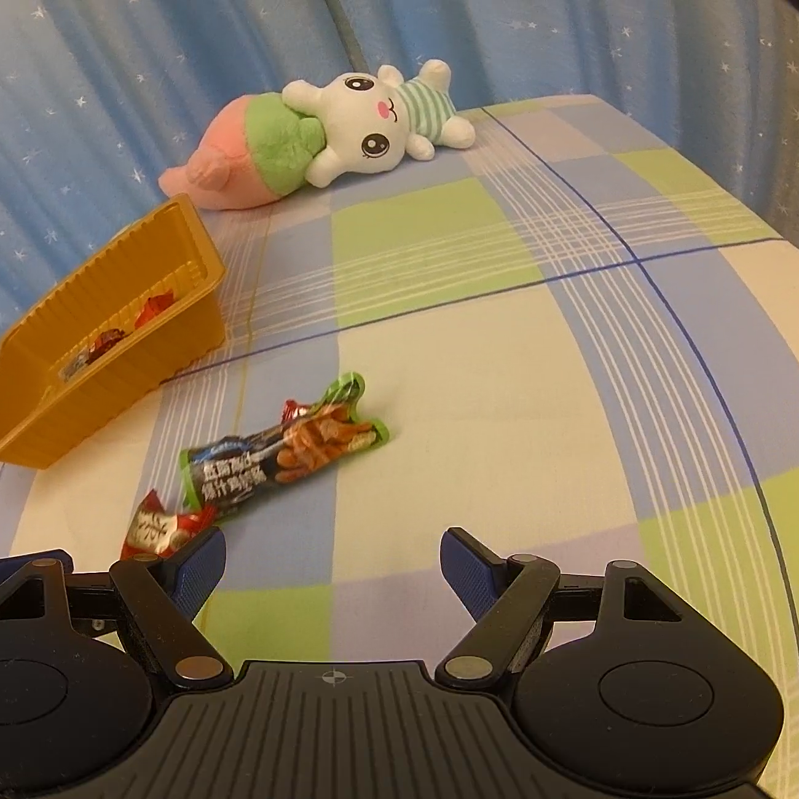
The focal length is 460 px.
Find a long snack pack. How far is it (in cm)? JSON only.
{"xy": [233, 470], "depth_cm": 24.5}
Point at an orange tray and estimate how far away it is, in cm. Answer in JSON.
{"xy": [35, 417], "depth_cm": 29.5}
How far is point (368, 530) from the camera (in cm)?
22.6
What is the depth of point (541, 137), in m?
0.400
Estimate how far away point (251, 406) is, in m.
0.309
